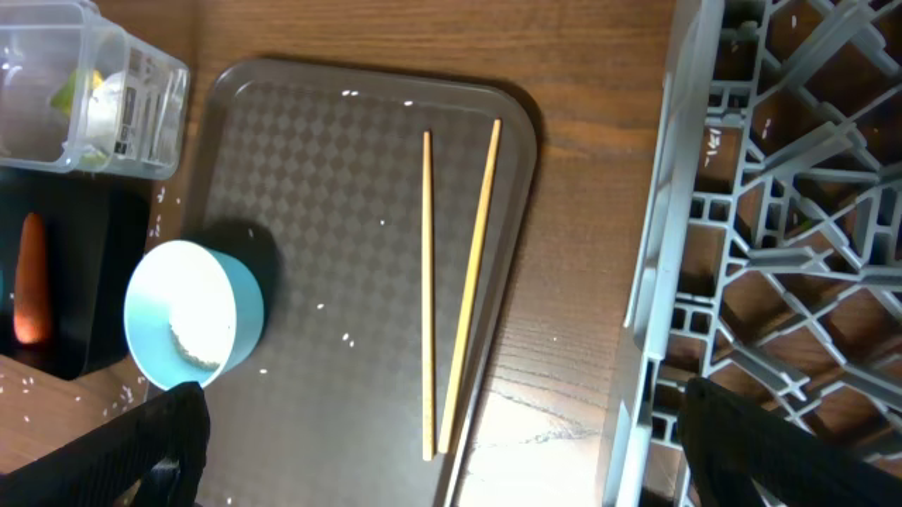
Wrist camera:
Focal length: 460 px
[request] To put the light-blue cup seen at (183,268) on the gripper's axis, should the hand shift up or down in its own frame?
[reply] down
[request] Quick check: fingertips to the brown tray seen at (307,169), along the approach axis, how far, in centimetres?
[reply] 29.9 cm
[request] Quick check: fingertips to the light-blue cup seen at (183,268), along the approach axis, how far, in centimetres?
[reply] 27.8 cm
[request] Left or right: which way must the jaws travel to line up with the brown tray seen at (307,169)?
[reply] left
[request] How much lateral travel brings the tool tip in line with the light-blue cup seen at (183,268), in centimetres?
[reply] left 22.9 cm
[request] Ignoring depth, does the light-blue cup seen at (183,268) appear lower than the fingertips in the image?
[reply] no
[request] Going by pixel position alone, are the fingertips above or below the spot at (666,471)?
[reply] above
